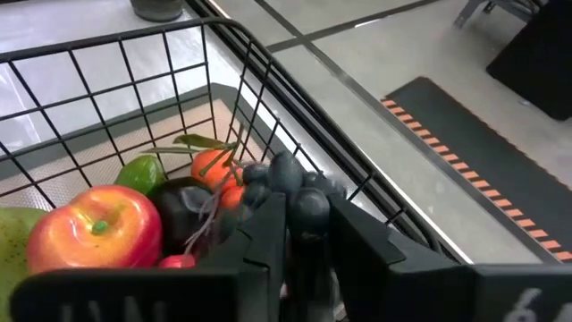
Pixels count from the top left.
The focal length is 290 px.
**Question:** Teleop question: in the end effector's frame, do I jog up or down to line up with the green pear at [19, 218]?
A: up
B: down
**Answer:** B

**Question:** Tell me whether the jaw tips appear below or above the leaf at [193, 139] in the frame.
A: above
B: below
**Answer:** B

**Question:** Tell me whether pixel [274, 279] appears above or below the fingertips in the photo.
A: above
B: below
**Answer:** B

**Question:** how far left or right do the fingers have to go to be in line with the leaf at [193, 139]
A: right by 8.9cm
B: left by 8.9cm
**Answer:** B

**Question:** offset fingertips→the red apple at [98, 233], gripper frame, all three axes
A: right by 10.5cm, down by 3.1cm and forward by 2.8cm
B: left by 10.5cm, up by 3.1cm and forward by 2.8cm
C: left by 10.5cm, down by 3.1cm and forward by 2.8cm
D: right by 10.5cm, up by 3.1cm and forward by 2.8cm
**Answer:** C

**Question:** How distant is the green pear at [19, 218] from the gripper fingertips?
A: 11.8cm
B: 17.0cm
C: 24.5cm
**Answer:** B

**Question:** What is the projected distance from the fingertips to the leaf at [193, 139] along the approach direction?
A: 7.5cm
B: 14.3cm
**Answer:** B

